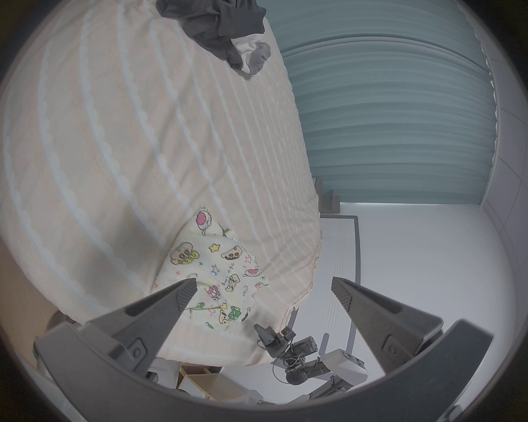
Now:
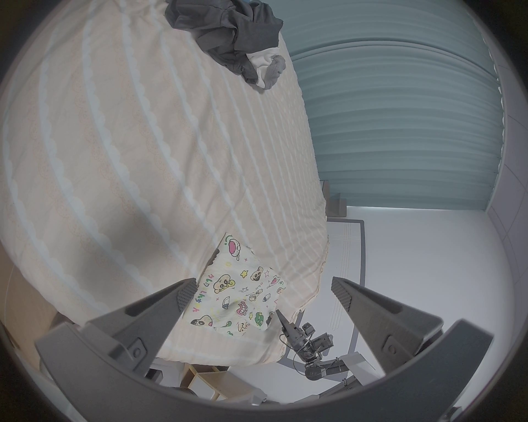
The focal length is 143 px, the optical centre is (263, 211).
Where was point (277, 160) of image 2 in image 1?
[264, 145]
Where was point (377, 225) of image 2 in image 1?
[371, 221]
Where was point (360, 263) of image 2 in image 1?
[355, 258]
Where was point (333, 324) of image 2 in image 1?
[329, 323]
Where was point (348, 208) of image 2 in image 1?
[341, 204]
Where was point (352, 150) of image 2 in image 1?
[344, 145]
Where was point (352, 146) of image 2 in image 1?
[344, 141]
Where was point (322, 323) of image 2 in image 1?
[317, 321]
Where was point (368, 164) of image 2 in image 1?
[360, 159]
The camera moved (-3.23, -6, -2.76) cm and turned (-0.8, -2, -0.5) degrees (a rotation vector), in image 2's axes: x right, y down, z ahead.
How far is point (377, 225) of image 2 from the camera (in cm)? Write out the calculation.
Match in image 1: (371, 221)
Lens distortion: too large to triangulate
Estimated depth: about 130.7 cm
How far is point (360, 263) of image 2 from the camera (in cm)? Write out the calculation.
Match in image 1: (355, 258)
Lens distortion: too large to triangulate
Estimated depth: about 107.9 cm
